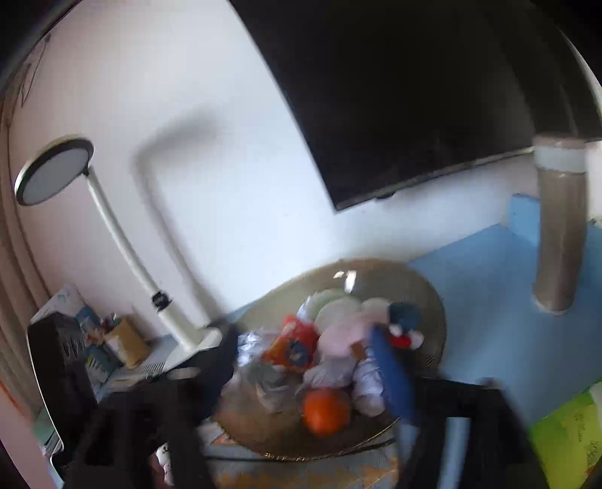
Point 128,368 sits 0.42 m from the camera.
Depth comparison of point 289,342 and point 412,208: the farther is point 412,208.
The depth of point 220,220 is 0.34 m.
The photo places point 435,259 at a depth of 0.32 m.
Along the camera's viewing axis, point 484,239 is 0.30 m out.
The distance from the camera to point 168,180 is 0.31 m.
